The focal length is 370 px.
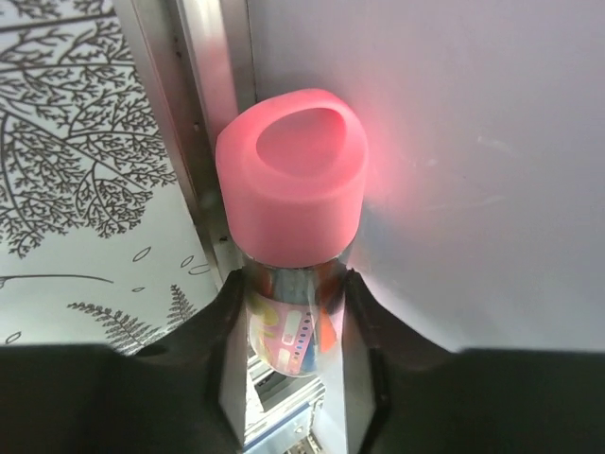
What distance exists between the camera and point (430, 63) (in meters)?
0.07

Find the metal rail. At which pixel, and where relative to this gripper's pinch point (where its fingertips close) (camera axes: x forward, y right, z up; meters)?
[203,113], offset (-0.048, -0.026, 0.051)

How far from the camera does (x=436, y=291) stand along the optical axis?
104 millimetres

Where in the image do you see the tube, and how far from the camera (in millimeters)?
(293, 175), 84 millimeters

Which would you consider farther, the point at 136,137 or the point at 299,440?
the point at 299,440

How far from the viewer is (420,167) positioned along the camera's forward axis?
0.09 m

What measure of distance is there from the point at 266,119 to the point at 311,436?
0.55m

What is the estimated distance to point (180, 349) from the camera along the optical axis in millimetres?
72

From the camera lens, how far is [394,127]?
0.280 feet

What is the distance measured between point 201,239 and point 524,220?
8.7cm

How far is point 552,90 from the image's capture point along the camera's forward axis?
56 mm

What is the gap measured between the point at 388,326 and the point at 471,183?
38 mm

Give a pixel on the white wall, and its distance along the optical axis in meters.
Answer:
[454,142], 0.075 meters

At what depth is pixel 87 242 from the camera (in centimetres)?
8.7

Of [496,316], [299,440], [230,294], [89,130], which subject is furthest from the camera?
[299,440]

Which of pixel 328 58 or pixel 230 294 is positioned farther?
pixel 230 294

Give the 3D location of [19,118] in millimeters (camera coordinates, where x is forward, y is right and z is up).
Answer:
(62, -48, 19)

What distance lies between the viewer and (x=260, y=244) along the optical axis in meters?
0.10

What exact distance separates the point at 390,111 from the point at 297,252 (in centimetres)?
4.1

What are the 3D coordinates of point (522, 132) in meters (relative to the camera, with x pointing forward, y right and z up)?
(0.063, 0.037, 0.017)
